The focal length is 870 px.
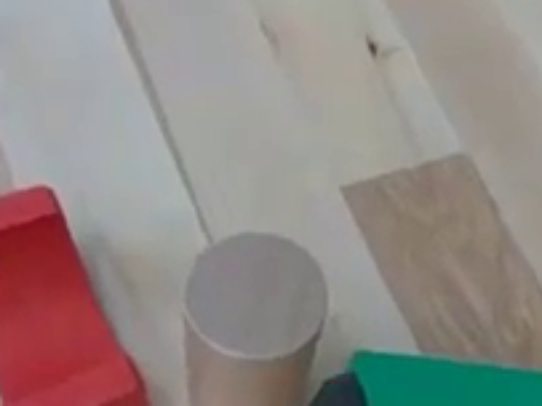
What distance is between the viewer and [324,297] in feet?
0.612

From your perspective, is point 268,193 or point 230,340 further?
point 268,193

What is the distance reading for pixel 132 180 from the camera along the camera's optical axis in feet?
0.883

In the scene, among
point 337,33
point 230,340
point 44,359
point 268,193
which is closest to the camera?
point 230,340

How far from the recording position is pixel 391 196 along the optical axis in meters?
0.273

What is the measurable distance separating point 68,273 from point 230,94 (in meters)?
0.084

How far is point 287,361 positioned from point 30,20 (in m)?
0.165

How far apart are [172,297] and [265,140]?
6.1 cm

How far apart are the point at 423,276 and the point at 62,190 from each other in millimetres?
107

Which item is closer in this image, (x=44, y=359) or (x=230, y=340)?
(x=230, y=340)

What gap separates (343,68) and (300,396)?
0.424ft

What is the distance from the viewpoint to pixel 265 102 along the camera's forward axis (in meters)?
0.288

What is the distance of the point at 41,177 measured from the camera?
267 mm

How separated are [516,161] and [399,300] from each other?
69 mm

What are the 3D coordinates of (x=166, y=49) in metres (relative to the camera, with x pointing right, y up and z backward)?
(-0.031, 0.049, -0.297)

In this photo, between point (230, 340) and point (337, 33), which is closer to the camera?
point (230, 340)

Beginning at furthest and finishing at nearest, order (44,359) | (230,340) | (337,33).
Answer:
(337,33), (44,359), (230,340)

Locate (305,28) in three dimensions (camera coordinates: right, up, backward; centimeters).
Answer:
(1.3, 6.0, -30.7)

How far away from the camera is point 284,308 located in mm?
184

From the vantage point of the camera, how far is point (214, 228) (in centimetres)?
26.3

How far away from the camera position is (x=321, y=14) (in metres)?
0.311

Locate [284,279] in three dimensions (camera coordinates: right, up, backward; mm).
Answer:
(3, -16, -188)

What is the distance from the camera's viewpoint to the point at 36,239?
0.229 metres
